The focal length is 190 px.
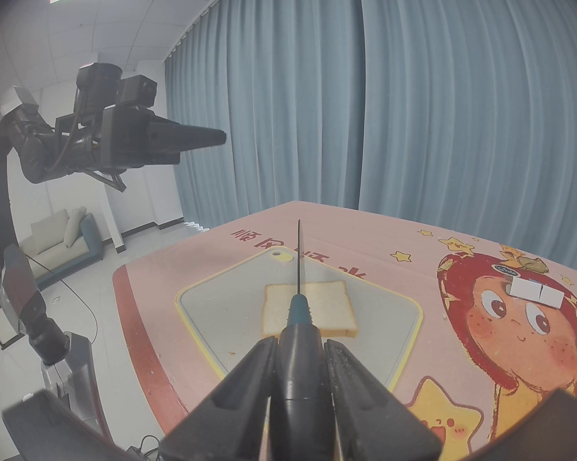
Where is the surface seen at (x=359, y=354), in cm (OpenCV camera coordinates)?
(6.2, 10.9, 13.5)

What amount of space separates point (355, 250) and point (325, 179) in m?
0.892

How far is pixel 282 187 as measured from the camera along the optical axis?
1424mm

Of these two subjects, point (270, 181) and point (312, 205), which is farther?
point (270, 181)

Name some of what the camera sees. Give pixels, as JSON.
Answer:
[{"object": "light-coloured sofa", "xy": [58, 240]}]

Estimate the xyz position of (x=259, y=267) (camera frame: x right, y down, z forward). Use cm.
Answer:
(-4.4, 5.6, 28.1)

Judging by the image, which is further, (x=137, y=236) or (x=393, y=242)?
(x=137, y=236)

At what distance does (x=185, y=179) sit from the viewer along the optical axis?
2.610 metres

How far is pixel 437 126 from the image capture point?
0.665m

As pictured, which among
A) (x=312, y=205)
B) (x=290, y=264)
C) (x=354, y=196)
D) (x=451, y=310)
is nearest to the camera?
(x=451, y=310)

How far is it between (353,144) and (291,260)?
891 mm

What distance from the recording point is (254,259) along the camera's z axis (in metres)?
0.304

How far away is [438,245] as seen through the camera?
1.016 feet

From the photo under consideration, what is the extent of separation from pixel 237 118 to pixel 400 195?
1.437 m

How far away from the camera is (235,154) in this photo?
1.651 meters

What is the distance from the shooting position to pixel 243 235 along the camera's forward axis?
0.406 metres

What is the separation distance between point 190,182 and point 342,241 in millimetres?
2708

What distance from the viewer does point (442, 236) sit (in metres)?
0.352
